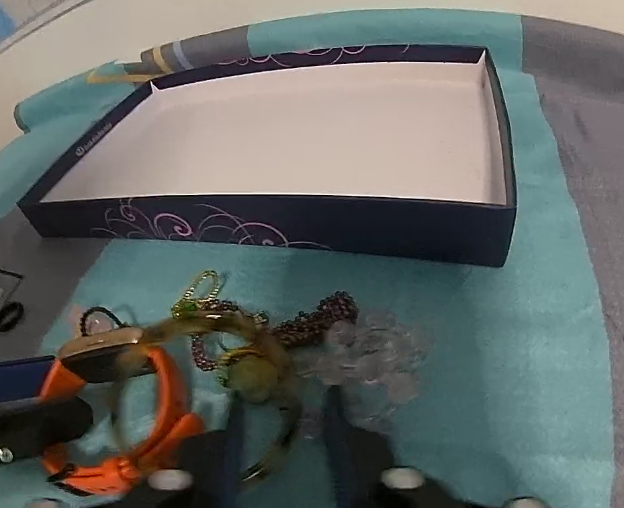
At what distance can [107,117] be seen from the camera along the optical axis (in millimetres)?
307

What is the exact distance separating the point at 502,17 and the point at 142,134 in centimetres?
32.4

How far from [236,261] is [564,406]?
147mm

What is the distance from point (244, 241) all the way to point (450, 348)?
10.5cm

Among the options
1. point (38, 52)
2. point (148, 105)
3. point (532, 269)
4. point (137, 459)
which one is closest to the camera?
point (137, 459)

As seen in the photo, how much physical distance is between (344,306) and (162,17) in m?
0.409

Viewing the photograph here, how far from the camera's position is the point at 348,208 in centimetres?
15.7

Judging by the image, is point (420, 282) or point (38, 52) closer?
point (420, 282)

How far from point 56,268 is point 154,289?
0.088m

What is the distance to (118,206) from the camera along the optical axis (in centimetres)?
19.8

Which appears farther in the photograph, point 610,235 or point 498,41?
point 498,41

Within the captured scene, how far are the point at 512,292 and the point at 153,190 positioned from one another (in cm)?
21.2

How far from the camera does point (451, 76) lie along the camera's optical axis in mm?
270

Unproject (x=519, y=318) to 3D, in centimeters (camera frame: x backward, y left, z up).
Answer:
(-13.6, -7.7, -2.2)

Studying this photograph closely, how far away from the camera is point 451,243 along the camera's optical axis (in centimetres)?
15.3

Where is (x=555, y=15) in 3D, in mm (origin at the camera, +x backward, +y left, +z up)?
(-269, -213, 213)

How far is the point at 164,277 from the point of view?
190 millimetres

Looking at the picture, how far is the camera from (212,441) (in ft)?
0.291

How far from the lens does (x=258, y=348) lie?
0.132m

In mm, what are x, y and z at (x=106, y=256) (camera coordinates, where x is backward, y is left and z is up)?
(-214, 116, 1)

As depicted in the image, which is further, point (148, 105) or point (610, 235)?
point (148, 105)

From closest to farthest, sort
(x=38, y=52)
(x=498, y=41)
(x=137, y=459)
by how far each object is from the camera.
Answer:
(x=137, y=459), (x=498, y=41), (x=38, y=52)

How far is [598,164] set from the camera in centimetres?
18.8
